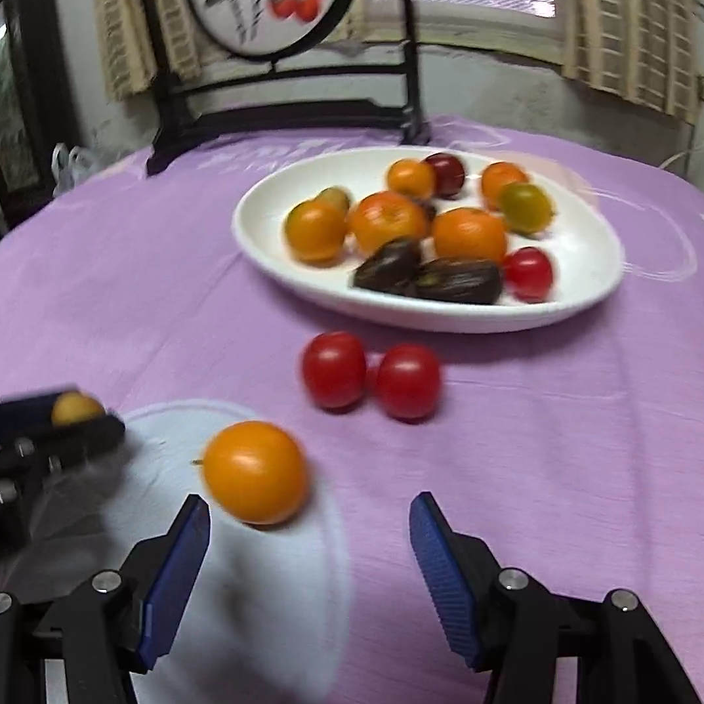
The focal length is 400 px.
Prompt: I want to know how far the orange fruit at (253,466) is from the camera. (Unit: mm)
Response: About 128 millimeters

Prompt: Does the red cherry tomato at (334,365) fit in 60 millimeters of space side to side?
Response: Yes

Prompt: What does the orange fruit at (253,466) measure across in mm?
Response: About 38 millimeters

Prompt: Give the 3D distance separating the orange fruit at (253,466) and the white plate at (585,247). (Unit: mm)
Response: About 255 millimeters

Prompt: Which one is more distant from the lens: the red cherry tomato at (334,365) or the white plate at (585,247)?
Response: The white plate

